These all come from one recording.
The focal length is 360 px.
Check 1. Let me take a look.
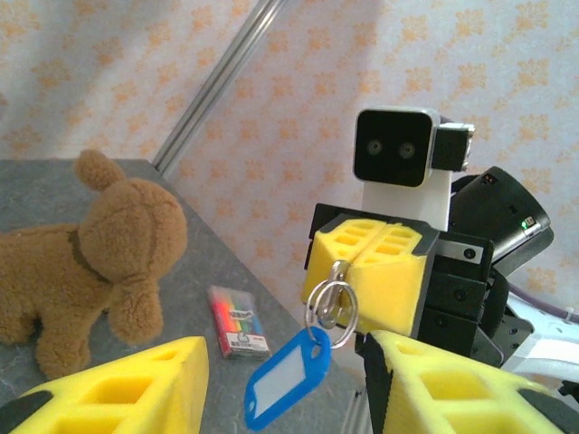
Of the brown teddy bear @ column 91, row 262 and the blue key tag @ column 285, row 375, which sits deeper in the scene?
brown teddy bear
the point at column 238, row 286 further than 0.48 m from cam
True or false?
true
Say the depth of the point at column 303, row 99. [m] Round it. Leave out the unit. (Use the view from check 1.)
0.77
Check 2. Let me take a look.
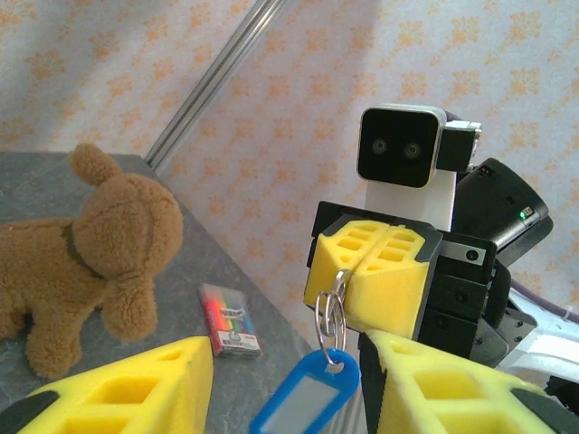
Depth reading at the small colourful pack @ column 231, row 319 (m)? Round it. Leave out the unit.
0.63
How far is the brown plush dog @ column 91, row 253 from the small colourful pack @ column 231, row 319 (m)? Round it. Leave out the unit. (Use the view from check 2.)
0.33
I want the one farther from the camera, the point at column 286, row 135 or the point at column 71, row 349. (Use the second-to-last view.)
point at column 286, row 135
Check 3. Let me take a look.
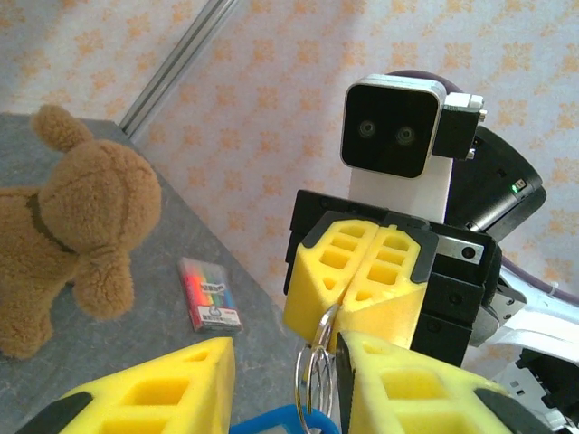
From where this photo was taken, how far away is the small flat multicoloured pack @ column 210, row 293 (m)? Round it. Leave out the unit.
0.61
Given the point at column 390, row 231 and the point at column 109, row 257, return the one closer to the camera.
point at column 390, row 231
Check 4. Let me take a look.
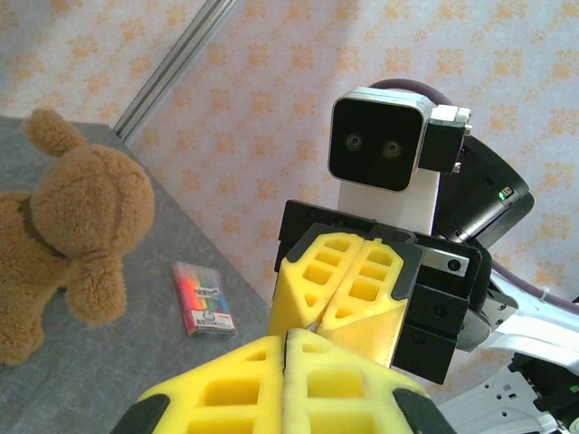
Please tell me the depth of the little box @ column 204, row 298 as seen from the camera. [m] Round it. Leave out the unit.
0.61
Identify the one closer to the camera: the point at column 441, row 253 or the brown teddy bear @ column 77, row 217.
point at column 441, row 253
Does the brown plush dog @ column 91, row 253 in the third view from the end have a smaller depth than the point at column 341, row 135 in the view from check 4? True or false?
false
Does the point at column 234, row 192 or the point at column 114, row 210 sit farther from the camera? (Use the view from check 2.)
point at column 234, row 192
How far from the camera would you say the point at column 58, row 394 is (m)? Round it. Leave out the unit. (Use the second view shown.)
0.06
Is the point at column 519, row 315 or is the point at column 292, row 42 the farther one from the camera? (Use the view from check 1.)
point at column 292, row 42
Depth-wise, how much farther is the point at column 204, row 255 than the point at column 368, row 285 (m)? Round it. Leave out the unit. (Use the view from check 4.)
0.60
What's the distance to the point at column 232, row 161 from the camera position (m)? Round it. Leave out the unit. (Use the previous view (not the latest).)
0.81
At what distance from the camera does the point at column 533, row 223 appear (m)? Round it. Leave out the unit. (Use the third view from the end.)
0.24
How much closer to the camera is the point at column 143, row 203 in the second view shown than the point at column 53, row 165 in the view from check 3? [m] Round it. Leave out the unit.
0.21
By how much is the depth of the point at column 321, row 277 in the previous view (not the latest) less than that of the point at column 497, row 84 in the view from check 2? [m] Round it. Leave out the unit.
0.53
